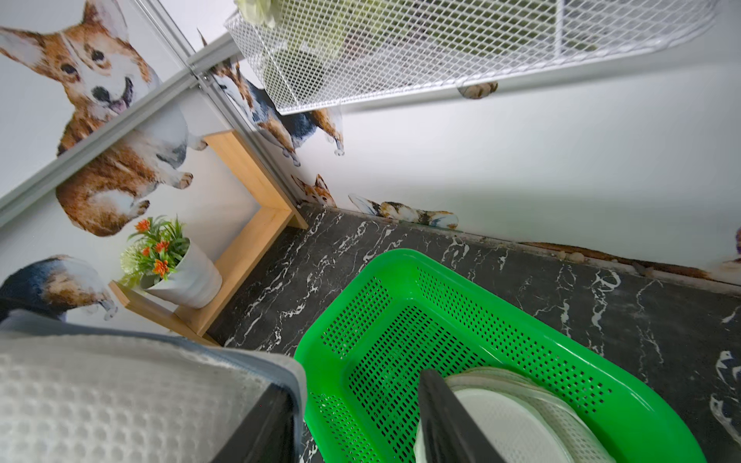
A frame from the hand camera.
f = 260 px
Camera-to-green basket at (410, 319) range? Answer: About 45.5 cm.
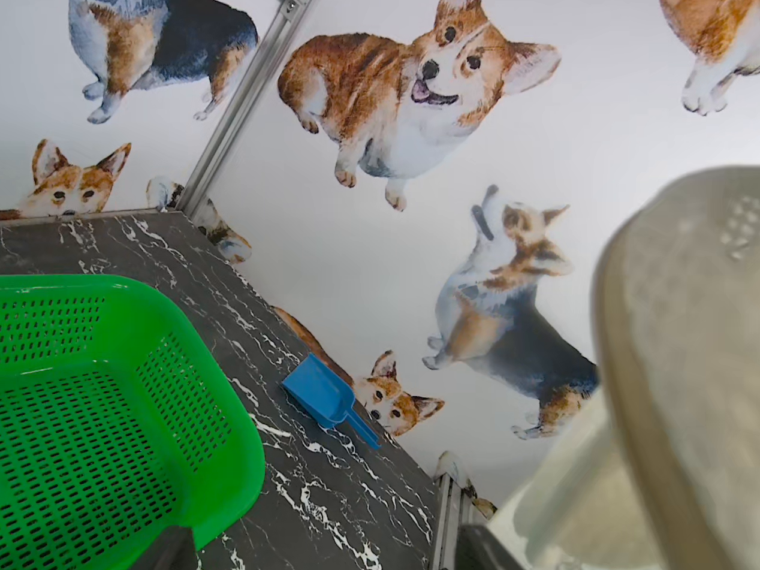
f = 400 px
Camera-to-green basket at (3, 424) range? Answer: About 36.0 cm.
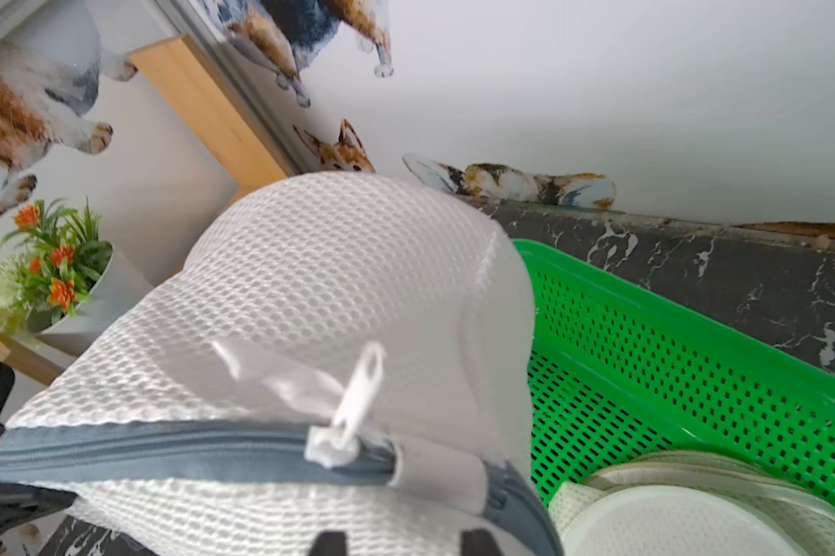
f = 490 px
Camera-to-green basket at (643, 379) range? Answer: About 38.5 cm.
